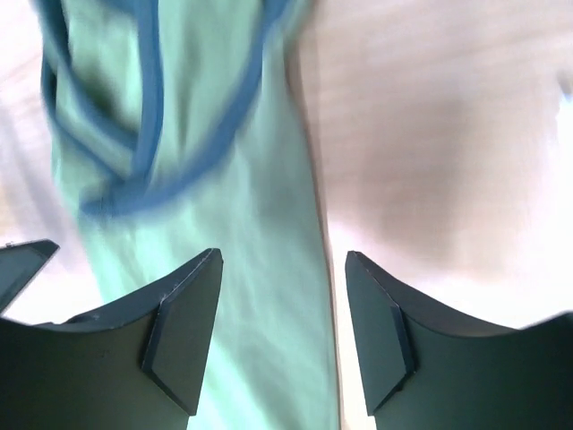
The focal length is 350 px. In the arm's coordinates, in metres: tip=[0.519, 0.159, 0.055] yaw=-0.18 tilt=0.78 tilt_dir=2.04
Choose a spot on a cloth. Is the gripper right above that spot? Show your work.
Cloth: at (180, 152)
Going straight down, the gripper lands at: (318, 233)
Offset right in the picture ~ -0.087 m
Offset up in the picture ~ 0.036 m
Picture right, in the arm's axes = (cos(yaw), sin(yaw)) = (cos(-0.18), sin(-0.18)) = (0.984, -0.179)
Picture up, in the arm's axes = (-sin(yaw), cos(yaw)) = (0.179, 0.984)
Move = offset right * picture right + offset up * picture up = -0.087 * (0.984, -0.179) + 0.036 * (0.179, 0.984) = (-0.079, 0.051) m
New position = tip + move = (0.519, 0.159) + (-0.079, 0.051) = (0.440, 0.210) m
Distance to move = sqrt((-0.079)**2 + 0.051**2) = 0.094 m
Lined up (within 0.02 m)? 0.094 >= 0.02, so no
